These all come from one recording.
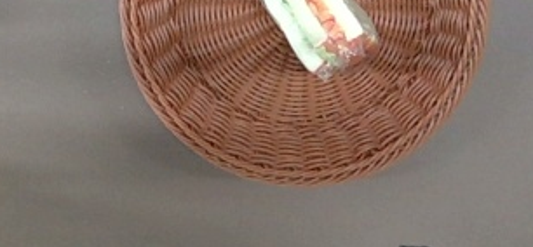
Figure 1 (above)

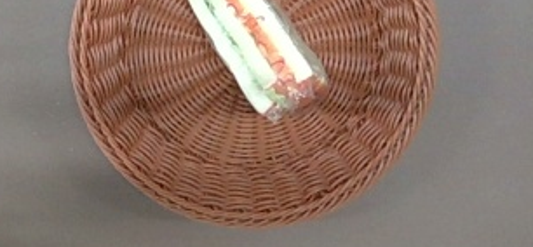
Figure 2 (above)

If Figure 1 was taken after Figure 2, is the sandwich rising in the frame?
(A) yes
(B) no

(A) yes

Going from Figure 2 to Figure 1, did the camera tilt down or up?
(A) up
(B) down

(B) down

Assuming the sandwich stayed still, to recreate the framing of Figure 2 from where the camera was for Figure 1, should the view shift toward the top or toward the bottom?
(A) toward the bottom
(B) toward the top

(B) toward the top

